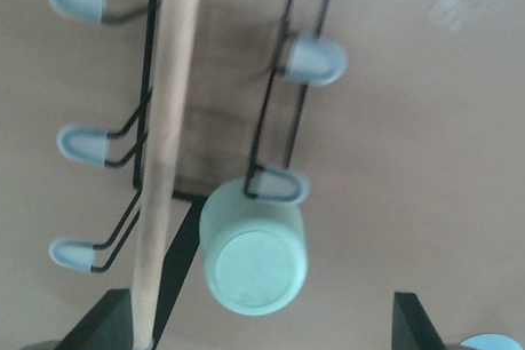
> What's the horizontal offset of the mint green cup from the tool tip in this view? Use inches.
0.4 inches to the left
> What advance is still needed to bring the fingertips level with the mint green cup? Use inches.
2.1 inches
